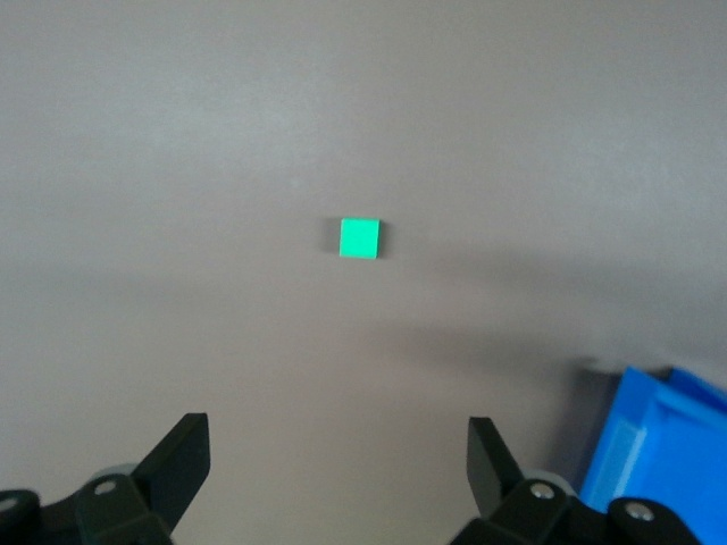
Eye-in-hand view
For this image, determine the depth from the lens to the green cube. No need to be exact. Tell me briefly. It's about 16 in away.
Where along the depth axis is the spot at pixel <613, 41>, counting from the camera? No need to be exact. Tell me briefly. The spot at pixel <613, 41> sits about 15 in away.
